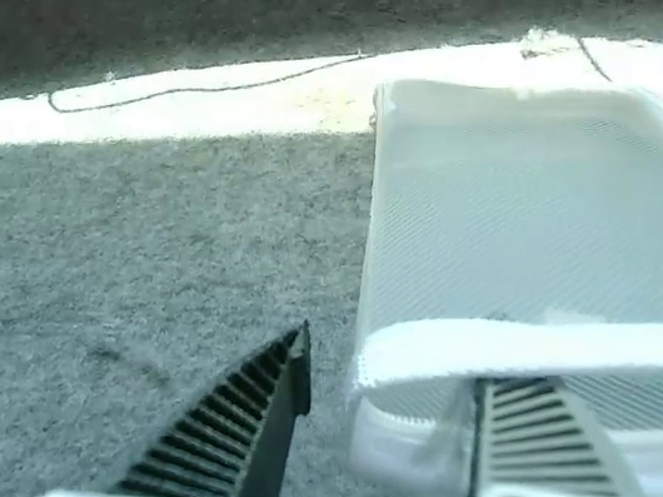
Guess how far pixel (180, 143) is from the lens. 29.9cm or so.
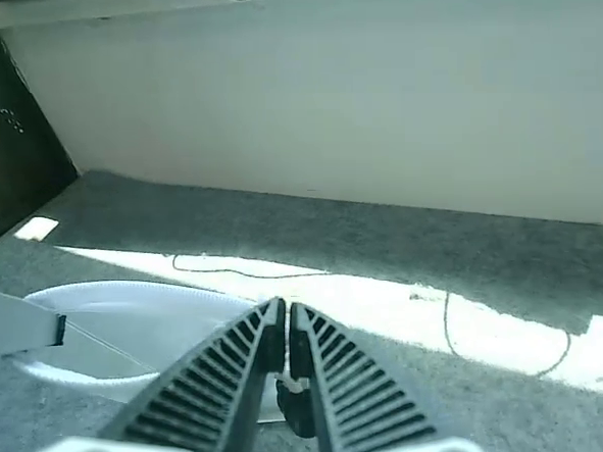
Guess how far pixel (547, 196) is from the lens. 45.2cm or so.
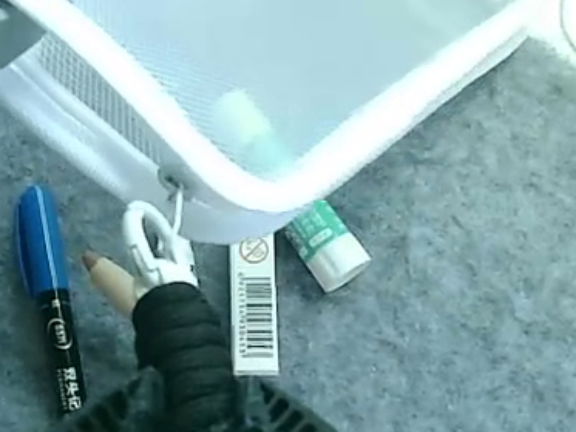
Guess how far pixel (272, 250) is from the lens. 24.0cm or so.
